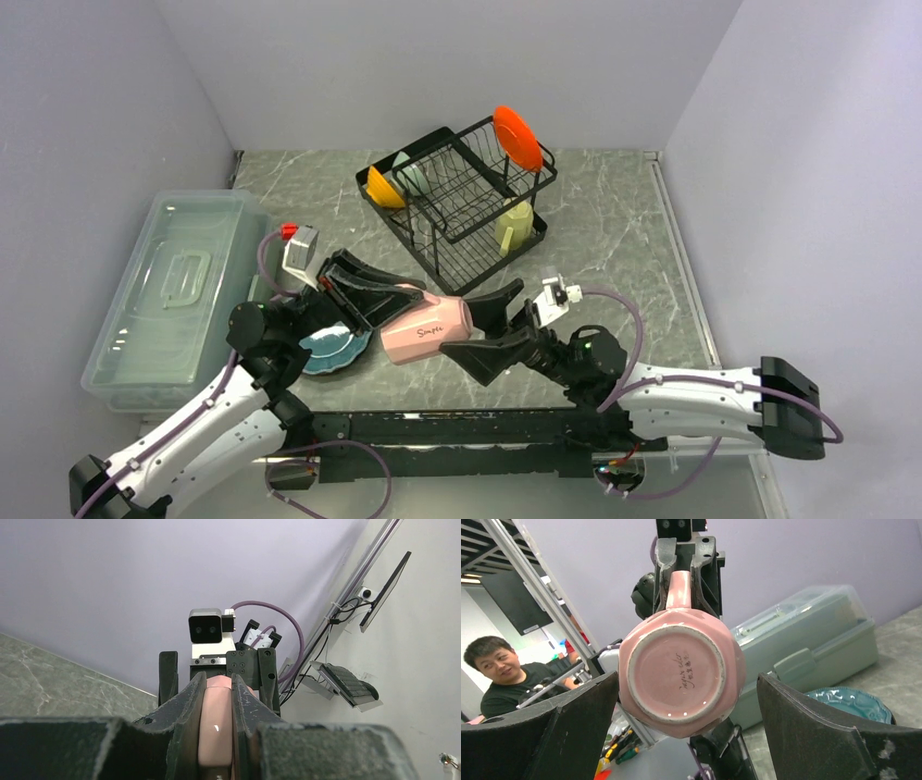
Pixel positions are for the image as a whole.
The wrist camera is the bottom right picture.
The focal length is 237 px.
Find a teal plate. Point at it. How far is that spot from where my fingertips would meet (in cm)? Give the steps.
Where the fingertips would meet: pixel (686, 678), depth ≈ 14.9 cm
Teal plate: pixel (849, 703), depth ≈ 46.4 cm
Forward = object depth − fingertip depth = 46.4 − 14.9 = 31.5 cm
Right of the fingertips ≈ 31.2 cm
Down from the fingertips ≈ 9.2 cm
Straight-line distance = √(forward² + right² + down²) = √(31.5² + 31.2² + 9.2²) = 45.3 cm
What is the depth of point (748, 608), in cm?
73.3
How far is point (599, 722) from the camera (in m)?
0.12
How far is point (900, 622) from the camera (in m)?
0.68
